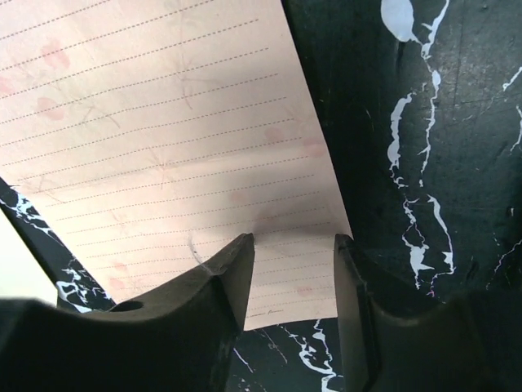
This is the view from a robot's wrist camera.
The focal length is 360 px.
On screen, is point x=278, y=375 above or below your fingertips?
below
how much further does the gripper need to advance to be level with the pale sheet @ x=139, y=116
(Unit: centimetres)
2.4 cm
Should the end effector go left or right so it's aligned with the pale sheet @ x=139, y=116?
left
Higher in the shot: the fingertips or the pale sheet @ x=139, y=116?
the pale sheet @ x=139, y=116
